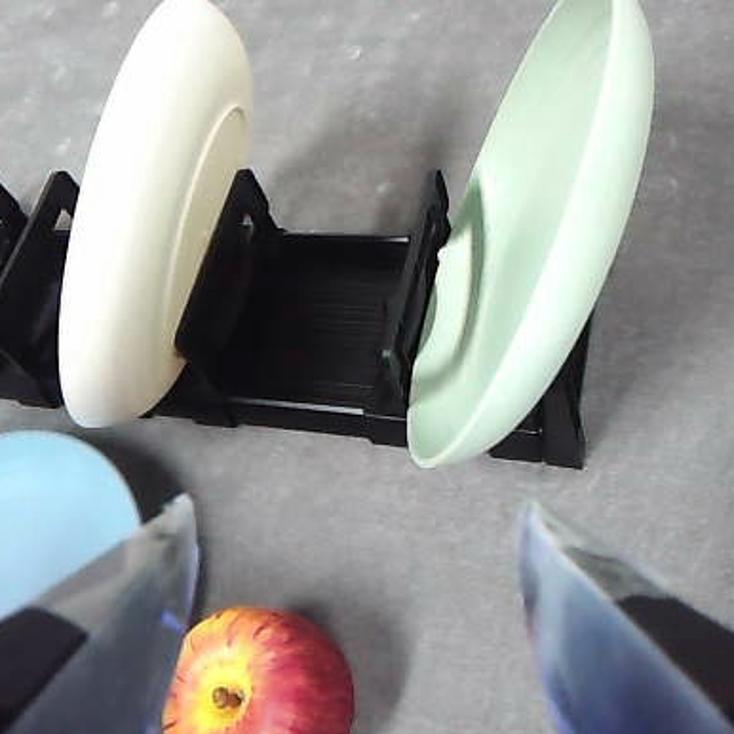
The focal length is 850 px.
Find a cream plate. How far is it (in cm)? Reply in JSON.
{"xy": [154, 204], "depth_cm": 31.1}
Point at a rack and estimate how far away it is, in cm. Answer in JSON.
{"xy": [307, 318], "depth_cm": 46.4}
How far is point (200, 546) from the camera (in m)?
0.420
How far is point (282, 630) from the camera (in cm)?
32.3
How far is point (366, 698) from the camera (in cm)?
36.2
